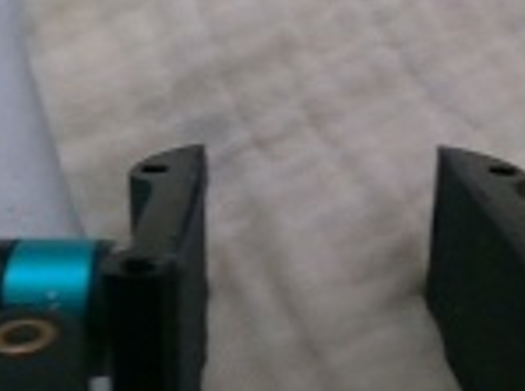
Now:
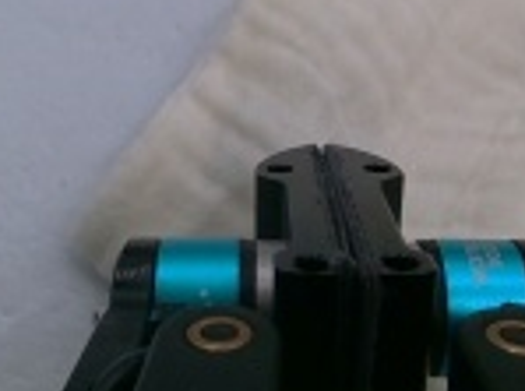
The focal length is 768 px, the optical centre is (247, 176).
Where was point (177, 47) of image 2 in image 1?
out of view
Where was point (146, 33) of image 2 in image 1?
out of view
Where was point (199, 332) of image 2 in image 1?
on the gripper
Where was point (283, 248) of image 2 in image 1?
on the gripper
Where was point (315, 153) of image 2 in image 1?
on the gripper
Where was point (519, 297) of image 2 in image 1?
on the gripper
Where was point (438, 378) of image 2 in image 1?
on the gripper
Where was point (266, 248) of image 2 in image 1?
on the gripper
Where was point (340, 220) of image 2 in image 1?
on the gripper
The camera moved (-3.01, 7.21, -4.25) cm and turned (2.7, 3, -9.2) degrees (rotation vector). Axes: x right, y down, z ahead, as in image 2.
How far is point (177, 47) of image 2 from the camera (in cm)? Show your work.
Match in image 1: out of view, so can't triangulate
Estimated depth ≈ 13.9 cm
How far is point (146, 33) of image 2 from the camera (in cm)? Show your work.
Match in image 1: out of view, so can't triangulate
Estimated depth ≈ 14.0 cm
